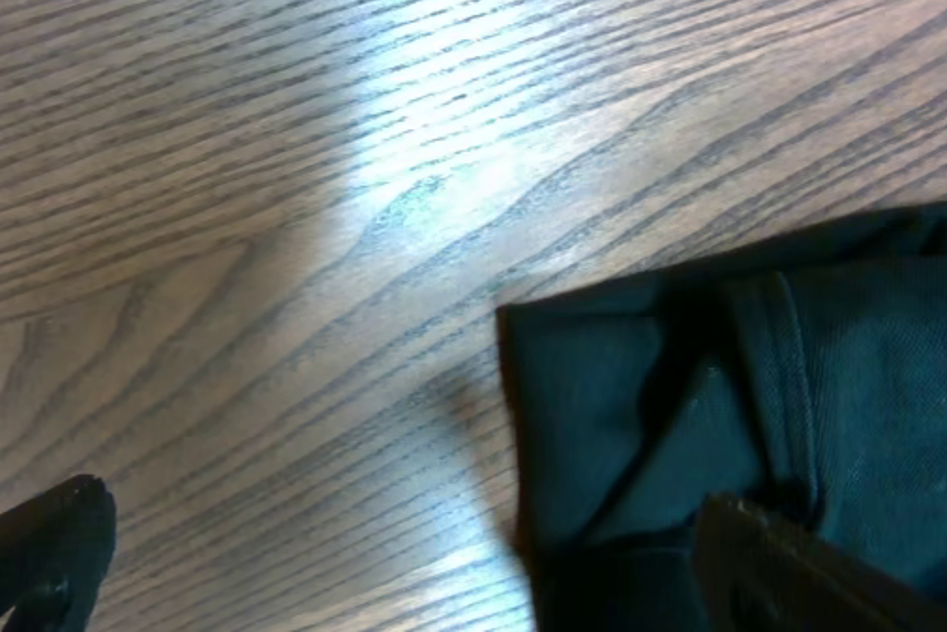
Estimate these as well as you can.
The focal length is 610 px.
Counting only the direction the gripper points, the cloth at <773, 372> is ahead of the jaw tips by 5 cm.
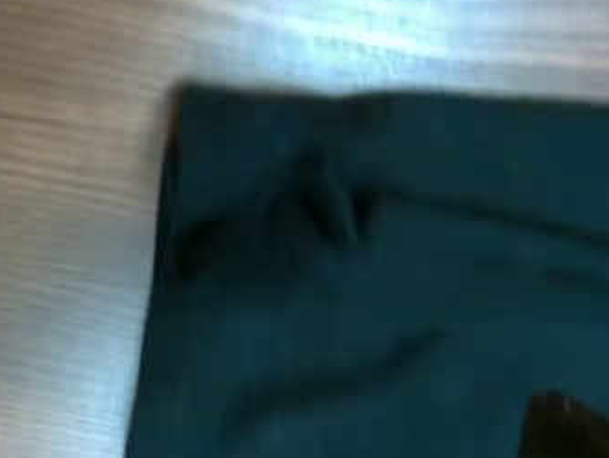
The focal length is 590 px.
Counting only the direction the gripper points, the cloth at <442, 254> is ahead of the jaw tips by 13 cm.
